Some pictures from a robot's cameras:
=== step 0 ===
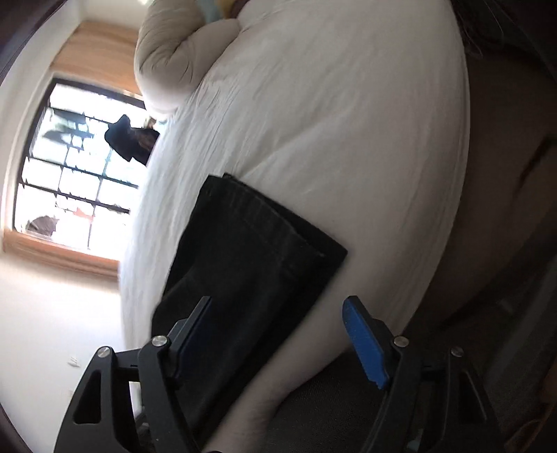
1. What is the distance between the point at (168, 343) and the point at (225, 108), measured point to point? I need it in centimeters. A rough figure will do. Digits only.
40
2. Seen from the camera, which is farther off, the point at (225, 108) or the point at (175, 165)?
point at (175, 165)
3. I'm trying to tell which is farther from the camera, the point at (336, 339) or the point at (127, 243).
point at (127, 243)
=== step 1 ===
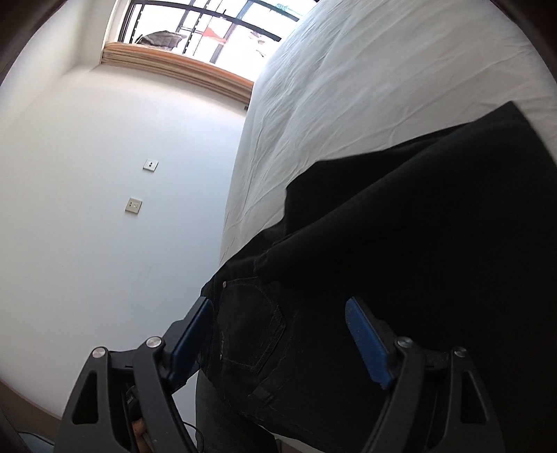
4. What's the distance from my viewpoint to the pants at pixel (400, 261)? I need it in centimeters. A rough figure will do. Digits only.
11
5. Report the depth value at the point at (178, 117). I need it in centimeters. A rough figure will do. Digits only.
140
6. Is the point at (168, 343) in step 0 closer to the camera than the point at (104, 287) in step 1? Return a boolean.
true
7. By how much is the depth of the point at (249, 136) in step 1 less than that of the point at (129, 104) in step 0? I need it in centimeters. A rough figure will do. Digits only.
122
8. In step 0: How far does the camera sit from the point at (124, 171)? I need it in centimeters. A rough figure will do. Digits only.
217
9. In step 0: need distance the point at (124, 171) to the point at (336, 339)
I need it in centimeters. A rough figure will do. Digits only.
307
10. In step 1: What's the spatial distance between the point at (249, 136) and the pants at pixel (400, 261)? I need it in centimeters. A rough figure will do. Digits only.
52
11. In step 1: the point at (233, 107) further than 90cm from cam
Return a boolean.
true
